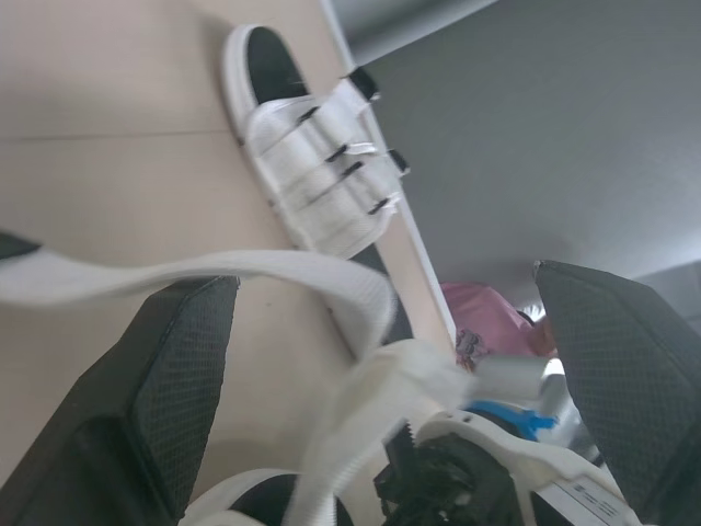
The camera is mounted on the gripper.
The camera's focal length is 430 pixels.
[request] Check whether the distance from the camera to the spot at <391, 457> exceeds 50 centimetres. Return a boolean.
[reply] false
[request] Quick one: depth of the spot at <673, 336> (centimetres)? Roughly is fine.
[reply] 6 centimetres
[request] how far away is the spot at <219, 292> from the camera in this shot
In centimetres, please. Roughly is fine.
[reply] 9 centimetres
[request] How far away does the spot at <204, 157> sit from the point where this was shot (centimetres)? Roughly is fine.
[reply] 23 centimetres
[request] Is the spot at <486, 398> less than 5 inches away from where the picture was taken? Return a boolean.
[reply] false
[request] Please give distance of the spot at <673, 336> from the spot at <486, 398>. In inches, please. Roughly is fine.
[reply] 8 inches
